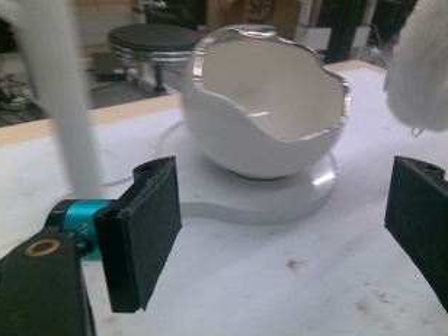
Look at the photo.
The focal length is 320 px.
Tell me if the cracked-egg bowl would slide into a 21 cm opening without touching the sides.
yes
From the camera, how far is the cracked-egg bowl (cm)?
31.4 cm
